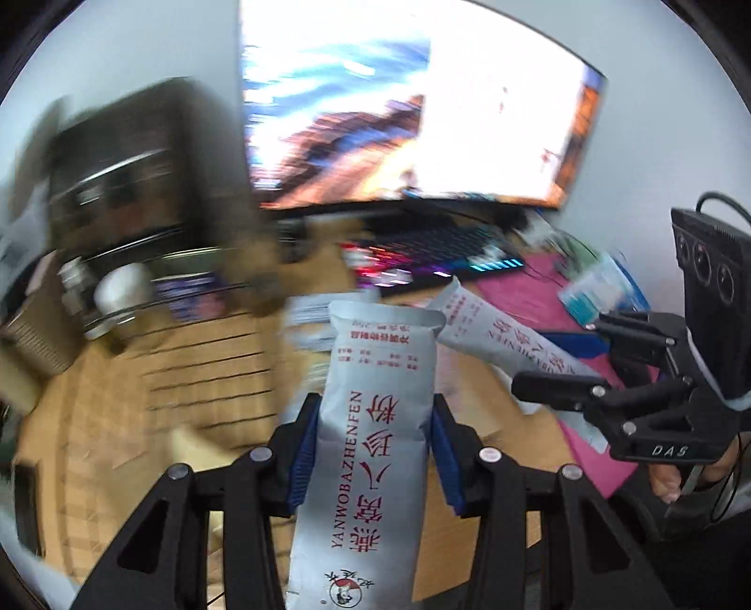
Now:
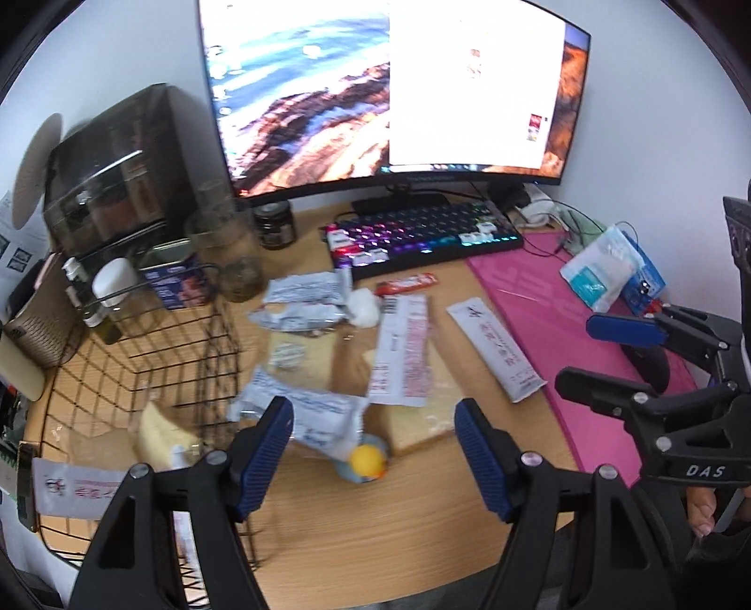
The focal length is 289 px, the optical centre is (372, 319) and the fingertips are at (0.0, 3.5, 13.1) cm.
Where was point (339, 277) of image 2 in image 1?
[365, 297]
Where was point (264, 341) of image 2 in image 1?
[295, 361]
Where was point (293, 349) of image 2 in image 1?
[327, 369]
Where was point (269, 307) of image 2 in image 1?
[305, 327]
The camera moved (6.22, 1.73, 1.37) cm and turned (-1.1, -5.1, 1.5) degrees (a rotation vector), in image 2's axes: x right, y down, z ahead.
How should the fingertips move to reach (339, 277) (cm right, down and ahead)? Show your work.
Match in image 1: (365, 297)
Lens distortion: small
Corrected for the turn = (365, 297) rotated by (1.1, 5.1, -1.5) degrees = (390, 291)
Shift in x = 390 - 339 = 51 px
Pixels from centre = 390 - 372 = 18 px
Depth = (focal length * move right - pixels from centre * move ahead) / shift = (289 * 6.22 - 18 * 1.37) / 51 = (1797.58 - 24.66) / 51 = 1772.92 / 51 = 34.8 cm
Right of the camera = (x - centre x) * depth / focal length = (339 - 372) * 34.8 / 289 = -4.0 cm
Down from the camera = (y - centre y) * depth / focal length = (277 - 319) * 34.8 / 289 = -5.1 cm
From the fingertips = (right, down, depth) - fingertips = (-4.0, -5.1, 34.8) - (0.0, 3.5, 13.1) = (-4.0, -8.6, 21.7) cm
Is that point where the fingertips would close? no
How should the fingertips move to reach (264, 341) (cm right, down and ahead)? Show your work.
Match in image 1: (295, 361)
Lens distortion: small
Corrected for the turn = (295, 361) rotated by (1.1, 5.1, -1.5) degrees = (323, 356)
Shift in x = 323 - 264 = 59 px
Pixels from centre = 323 - 372 = -49 px
Depth = (focal length * move right - pixels from centre * move ahead) / shift = (289 * 6.22 - (-49) * 1.37) / 59 = (1797.58 - (-67.13)) / 59 = 1864.71 / 59 = 31.6 cm
Right of the camera ≈ -12.4 cm
Down from the camera ≈ 2.6 cm
From the fingertips = (right, down, depth) - fingertips = (-12.4, 2.6, 31.6) - (0.0, 3.5, 13.1) = (-12.4, -0.9, 18.5) cm
Is that point where the fingertips would close? no
